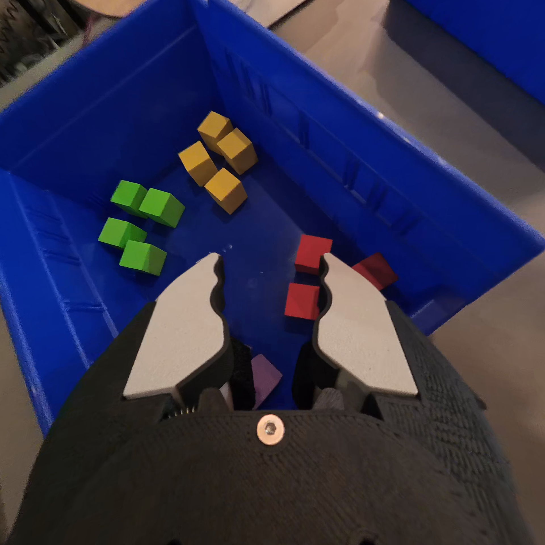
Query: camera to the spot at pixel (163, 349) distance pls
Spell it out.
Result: seven centimetres
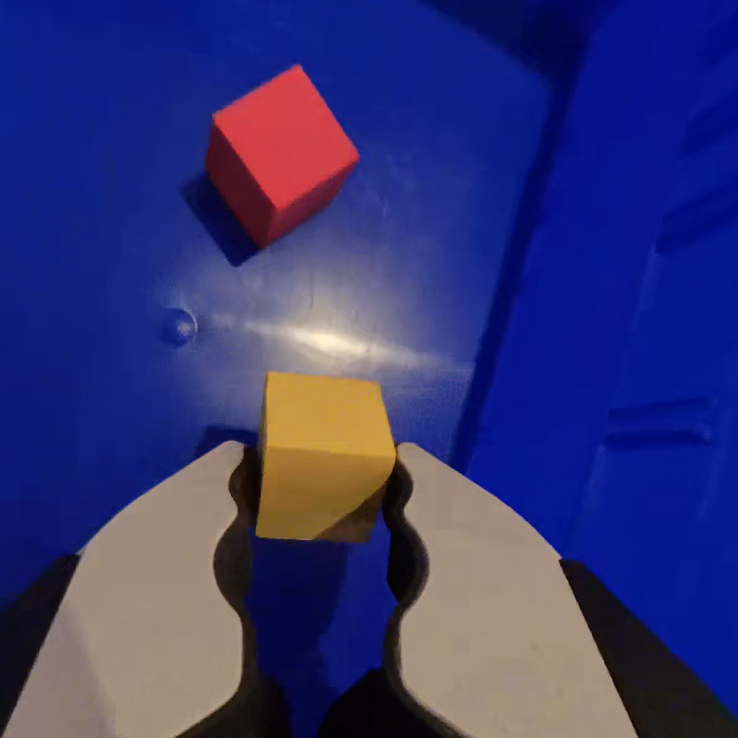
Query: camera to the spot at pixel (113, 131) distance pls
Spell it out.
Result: seventeen centimetres
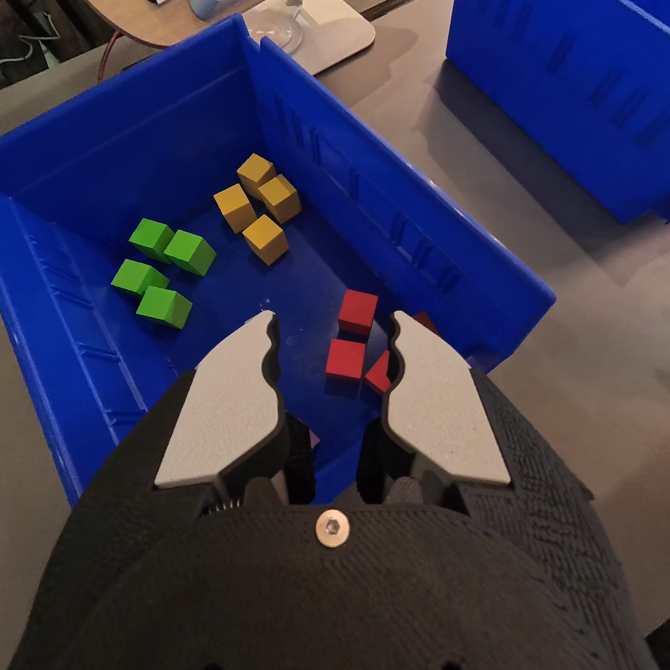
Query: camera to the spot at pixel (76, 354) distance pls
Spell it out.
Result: sixteen centimetres
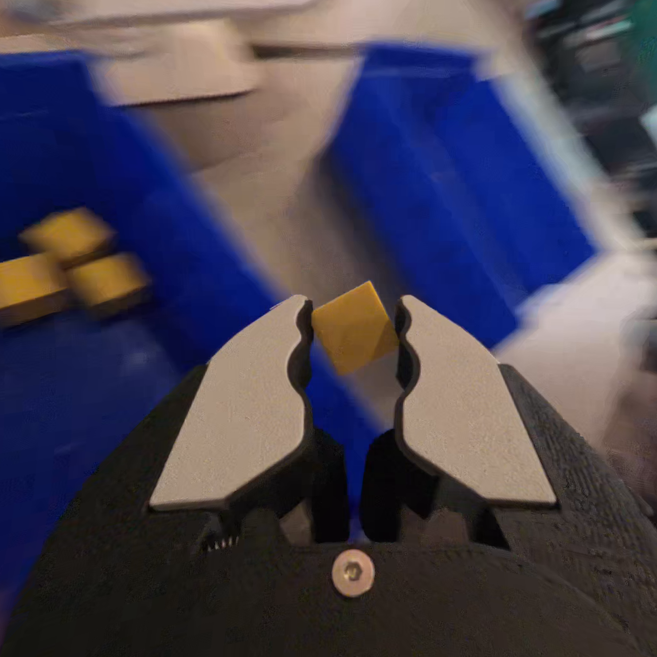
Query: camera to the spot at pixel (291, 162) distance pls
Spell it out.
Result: thirty-six centimetres
